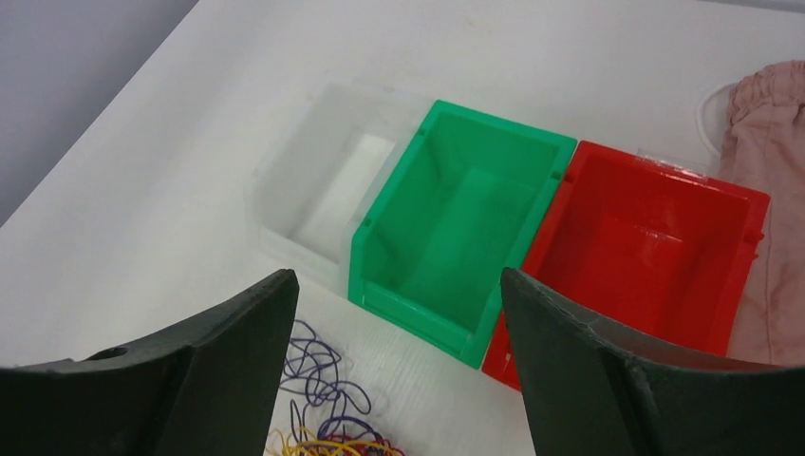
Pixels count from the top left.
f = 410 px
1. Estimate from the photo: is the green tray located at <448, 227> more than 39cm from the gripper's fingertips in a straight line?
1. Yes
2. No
2.
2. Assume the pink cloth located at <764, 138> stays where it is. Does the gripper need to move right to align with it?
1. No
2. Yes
2.
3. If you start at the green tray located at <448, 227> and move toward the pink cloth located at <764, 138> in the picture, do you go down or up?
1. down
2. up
2.
